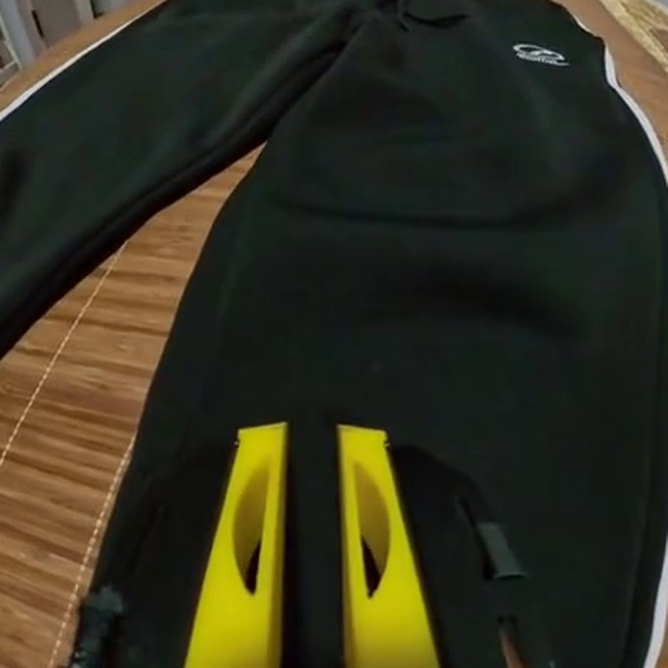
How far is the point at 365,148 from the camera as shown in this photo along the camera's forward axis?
0.952 ft

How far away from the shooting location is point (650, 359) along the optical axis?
0.204 meters

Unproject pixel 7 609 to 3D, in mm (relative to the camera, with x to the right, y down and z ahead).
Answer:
(-136, 104, 139)

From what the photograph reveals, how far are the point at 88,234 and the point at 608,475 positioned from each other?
0.971 ft

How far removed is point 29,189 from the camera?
288mm

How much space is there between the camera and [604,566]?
14.6 cm

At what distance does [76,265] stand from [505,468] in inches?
9.75

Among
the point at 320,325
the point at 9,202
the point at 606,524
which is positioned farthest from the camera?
the point at 9,202

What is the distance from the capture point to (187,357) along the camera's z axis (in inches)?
7.90

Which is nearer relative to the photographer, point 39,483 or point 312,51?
point 39,483

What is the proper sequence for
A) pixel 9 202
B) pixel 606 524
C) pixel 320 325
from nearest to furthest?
pixel 606 524
pixel 320 325
pixel 9 202

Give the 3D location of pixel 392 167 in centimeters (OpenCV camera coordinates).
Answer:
(3.5, -10.1, 27.8)

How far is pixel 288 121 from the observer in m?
0.313

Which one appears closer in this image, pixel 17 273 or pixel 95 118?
pixel 17 273

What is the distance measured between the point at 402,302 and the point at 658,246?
0.179 metres

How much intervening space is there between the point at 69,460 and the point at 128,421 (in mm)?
32

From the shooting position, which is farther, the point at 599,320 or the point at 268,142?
the point at 268,142

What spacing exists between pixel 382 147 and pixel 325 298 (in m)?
0.134

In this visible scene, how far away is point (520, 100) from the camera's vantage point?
347 mm

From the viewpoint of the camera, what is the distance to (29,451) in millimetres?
182

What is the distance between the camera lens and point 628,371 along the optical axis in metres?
0.198

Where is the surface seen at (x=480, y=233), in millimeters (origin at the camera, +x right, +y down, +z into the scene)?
(76, -55, 243)
